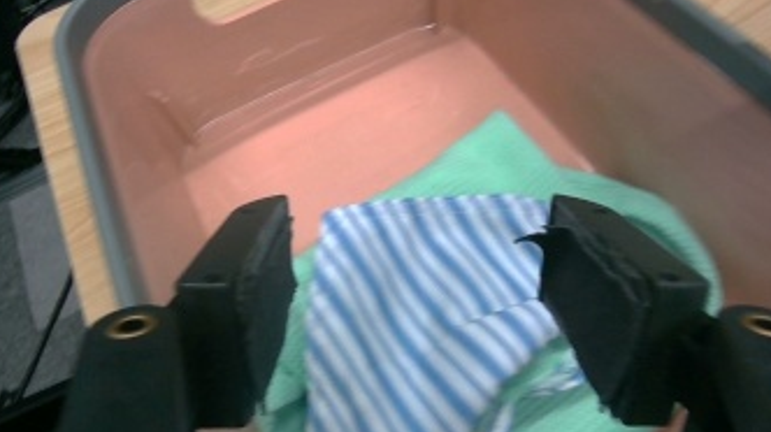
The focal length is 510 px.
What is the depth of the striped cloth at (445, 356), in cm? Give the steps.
True size ≈ 7.6 cm
Edge pixels: (307, 356), (532, 356)
Size in the image = 532 − 307 = 225 px
Distance from the camera = focal length × true size ÷ size in the image = 510 × 7.6 ÷ 225 = 17.2 cm
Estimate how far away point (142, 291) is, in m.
0.141
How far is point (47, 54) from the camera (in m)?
0.325
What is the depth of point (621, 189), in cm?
20.9
